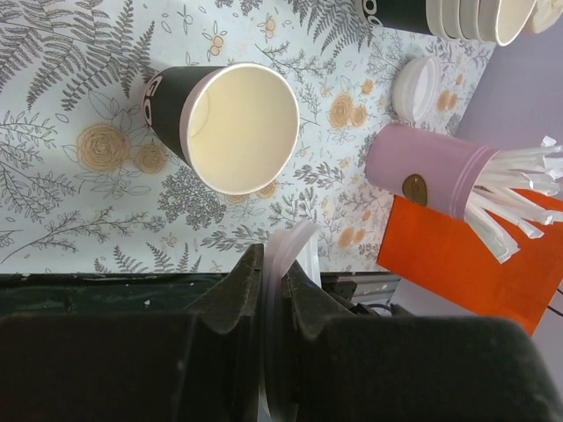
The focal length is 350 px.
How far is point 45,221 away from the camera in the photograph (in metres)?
0.267

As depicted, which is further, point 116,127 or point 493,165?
point 493,165

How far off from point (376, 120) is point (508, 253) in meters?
0.245

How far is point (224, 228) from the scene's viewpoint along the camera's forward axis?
393mm

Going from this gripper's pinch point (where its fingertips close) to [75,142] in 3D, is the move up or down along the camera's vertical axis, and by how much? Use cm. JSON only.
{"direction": "up", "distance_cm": 7.2}

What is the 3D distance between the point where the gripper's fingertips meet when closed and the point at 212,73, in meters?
0.115

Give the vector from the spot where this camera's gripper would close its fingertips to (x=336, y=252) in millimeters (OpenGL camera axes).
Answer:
(104, -46, -426)

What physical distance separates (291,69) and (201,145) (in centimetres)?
13.9

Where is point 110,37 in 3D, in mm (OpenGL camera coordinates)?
(-119, 128, -247)

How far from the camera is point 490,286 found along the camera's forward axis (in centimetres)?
54.7

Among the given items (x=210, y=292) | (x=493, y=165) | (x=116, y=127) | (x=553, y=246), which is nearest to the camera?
(x=210, y=292)

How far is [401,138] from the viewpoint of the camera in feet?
1.632

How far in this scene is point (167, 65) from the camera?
281 mm

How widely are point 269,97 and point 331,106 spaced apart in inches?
8.02

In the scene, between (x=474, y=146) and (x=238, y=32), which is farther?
(x=474, y=146)

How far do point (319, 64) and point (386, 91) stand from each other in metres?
0.150

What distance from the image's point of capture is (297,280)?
10.2 centimetres

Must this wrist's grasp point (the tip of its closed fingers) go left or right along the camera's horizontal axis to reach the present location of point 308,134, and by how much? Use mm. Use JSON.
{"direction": "right", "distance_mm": 42}

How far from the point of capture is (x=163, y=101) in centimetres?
23.4

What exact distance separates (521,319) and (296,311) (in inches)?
23.60

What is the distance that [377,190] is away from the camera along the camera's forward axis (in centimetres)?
58.5

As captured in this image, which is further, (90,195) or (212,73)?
(90,195)

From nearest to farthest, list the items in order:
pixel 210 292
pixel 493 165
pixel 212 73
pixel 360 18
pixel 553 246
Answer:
1. pixel 210 292
2. pixel 212 73
3. pixel 360 18
4. pixel 493 165
5. pixel 553 246

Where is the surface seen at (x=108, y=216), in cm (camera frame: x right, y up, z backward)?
(-14.4, -0.2, -29.9)

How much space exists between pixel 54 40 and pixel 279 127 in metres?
0.162

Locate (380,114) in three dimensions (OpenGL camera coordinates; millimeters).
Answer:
(154, 145, -502)

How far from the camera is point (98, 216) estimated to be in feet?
0.963
